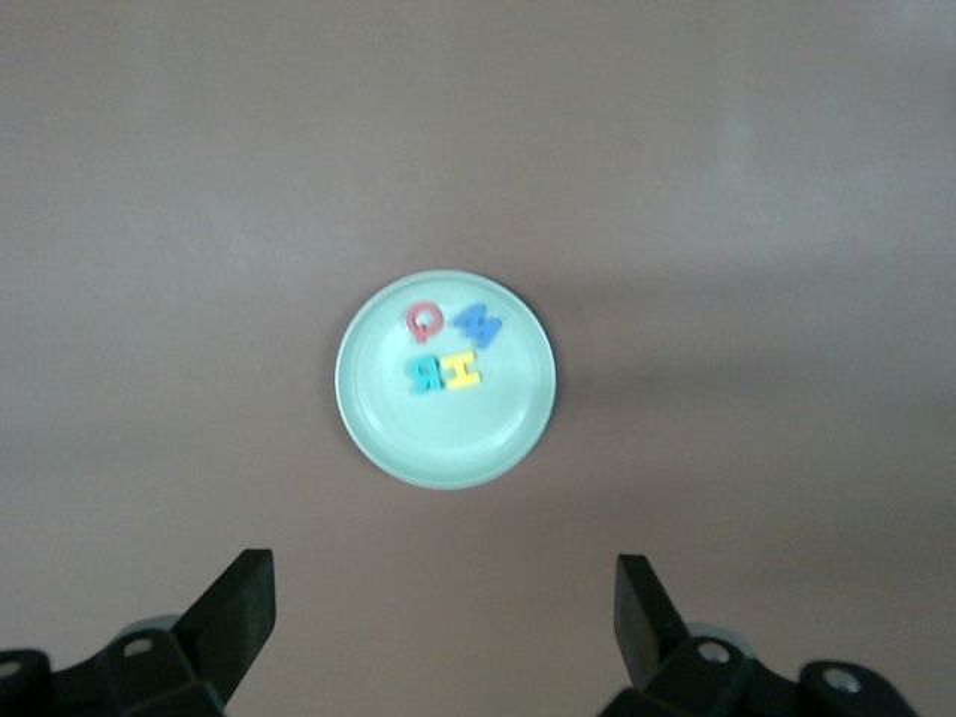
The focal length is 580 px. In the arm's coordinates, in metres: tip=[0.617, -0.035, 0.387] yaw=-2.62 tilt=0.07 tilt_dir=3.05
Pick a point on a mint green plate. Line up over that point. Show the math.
Mint green plate: pixel (439, 432)
Where the gripper would land: (448, 379)
Gap right in the image ≈ -0.010 m
Gap up in the image ≈ -0.052 m
Image right, in the arm's axes = (cos(yaw), sin(yaw)) = (cos(-2.62), sin(-2.62)) = (-0.867, -0.498)
Image up, in the arm's axes = (-sin(yaw), cos(yaw)) = (0.498, -0.867)
Move = gap right × image right + gap up × image up = -0.010 × (-0.867, -0.498) + (-0.052) × (0.498, -0.867) = (-0.017, 0.050) m
Goal = tip + move = (0.617, -0.035) + (-0.017, 0.050) = (0.600, 0.015) m
Distance to move = √((-0.017)² + 0.050²) = 0.053 m
Lined up before the move (within 0.02 m)? 0.053 ≥ 0.02, so no
